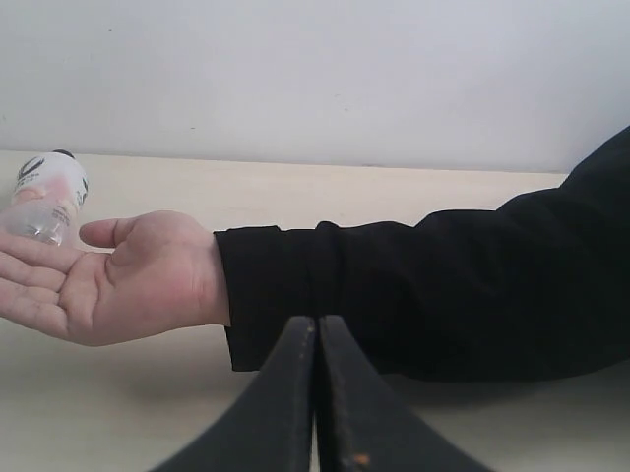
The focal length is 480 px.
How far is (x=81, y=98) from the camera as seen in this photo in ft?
1.996

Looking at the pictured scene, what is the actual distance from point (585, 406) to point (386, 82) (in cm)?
42.2

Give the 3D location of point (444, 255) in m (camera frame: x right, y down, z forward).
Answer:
(0.076, 0.023, 0.283)

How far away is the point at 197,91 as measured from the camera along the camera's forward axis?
2.013ft

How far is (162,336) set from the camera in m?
0.373

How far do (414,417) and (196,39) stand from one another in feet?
1.895

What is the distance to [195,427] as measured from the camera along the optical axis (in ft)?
1.019

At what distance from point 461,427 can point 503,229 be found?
0.138m

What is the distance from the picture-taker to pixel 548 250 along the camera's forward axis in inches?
11.08

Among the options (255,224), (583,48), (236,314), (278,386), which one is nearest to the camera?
(278,386)

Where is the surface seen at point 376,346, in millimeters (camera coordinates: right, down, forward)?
(36, 75, 281)

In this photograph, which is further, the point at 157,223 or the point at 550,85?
the point at 550,85

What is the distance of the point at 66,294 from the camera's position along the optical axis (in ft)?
0.863

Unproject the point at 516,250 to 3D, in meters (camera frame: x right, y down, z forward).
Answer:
(0.118, 0.020, 0.285)

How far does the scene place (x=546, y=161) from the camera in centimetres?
70.6

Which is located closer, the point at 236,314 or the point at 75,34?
the point at 236,314

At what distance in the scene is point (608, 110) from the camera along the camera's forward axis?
2.172ft

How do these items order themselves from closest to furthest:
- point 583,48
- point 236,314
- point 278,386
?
1. point 278,386
2. point 236,314
3. point 583,48

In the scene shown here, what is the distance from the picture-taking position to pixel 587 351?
285 mm

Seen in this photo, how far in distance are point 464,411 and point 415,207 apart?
0.283 metres

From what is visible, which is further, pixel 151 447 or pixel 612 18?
pixel 612 18

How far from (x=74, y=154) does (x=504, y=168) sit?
0.593 metres

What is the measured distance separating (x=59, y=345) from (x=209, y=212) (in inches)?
8.40
